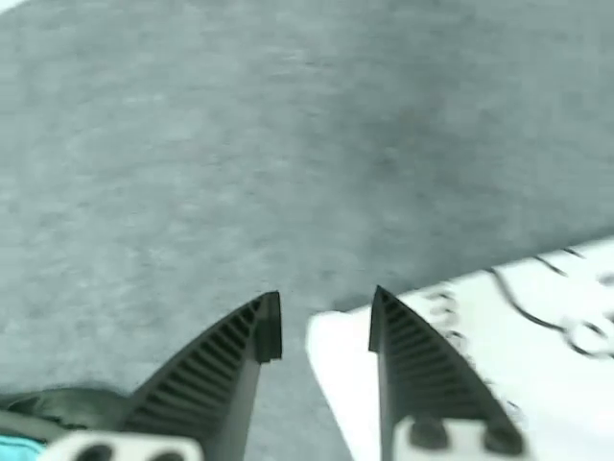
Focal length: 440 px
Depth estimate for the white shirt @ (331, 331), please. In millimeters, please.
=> 215
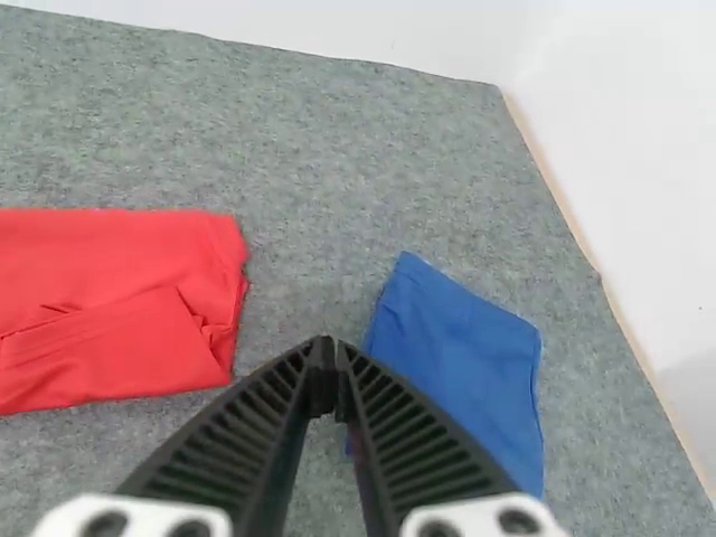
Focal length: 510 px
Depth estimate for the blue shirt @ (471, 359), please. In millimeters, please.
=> 397
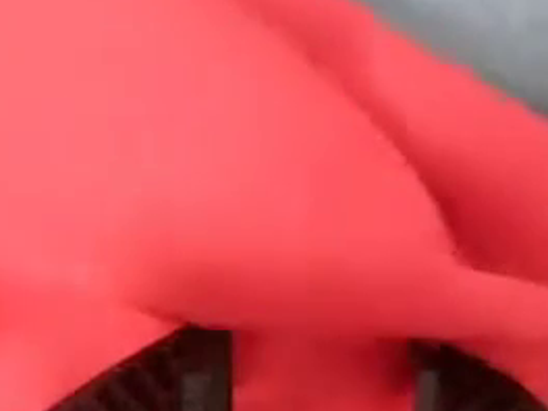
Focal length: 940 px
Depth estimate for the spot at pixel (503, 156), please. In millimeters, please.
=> 123
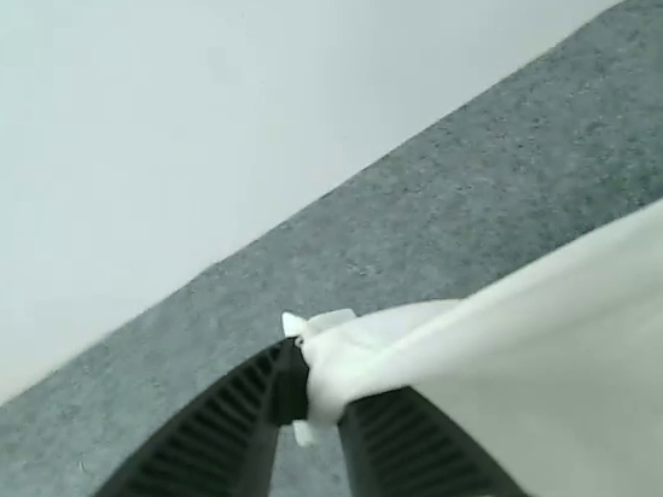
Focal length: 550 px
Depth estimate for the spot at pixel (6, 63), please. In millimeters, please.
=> 363
